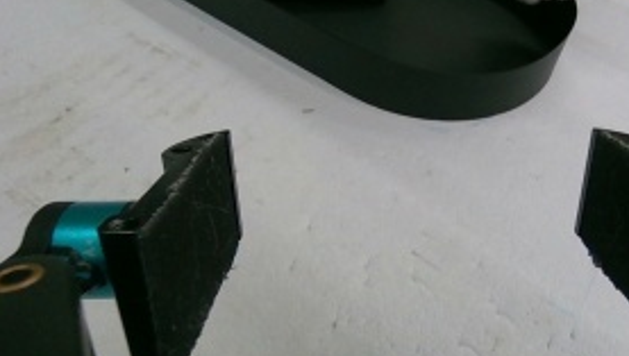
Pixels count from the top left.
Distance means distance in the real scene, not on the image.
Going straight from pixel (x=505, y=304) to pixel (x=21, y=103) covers 230 mm.
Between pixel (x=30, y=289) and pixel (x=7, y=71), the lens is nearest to pixel (x=30, y=289).
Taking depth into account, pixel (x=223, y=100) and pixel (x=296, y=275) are 102 mm apart.
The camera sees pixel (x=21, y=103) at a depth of 243 mm.
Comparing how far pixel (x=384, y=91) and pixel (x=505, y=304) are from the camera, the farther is pixel (x=384, y=91).
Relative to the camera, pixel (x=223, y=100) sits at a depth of 246 mm.
